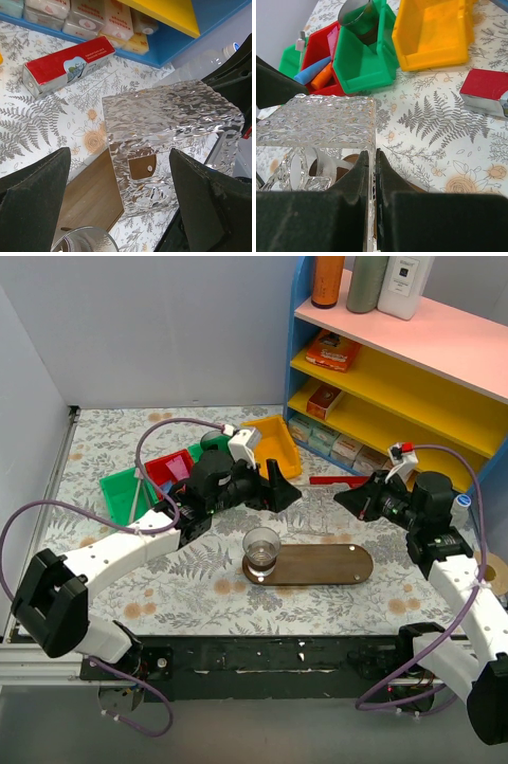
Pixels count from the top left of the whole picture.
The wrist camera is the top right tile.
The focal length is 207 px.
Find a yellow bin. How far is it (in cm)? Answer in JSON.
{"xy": [433, 31], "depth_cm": 41.2}
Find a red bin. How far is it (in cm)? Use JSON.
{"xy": [314, 53], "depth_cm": 54.1}
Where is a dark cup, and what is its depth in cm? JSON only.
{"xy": [359, 18], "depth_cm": 38.8}
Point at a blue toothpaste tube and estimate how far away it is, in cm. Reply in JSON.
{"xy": [314, 71], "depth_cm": 50.0}
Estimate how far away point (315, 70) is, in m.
0.502
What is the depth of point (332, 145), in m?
0.111
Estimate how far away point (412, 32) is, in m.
0.400
